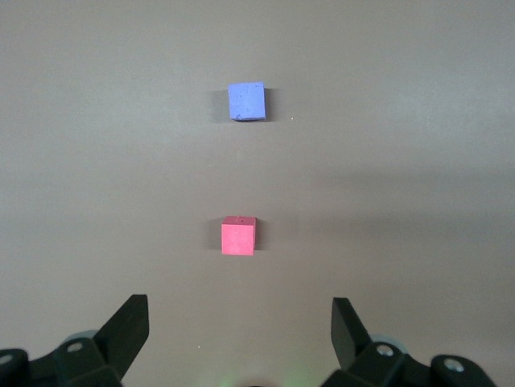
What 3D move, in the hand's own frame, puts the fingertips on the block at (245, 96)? 15 millimeters to the left; 201 millimeters up; 388 millimeters forward
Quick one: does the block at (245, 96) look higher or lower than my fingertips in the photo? higher
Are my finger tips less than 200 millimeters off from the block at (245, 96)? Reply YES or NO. NO
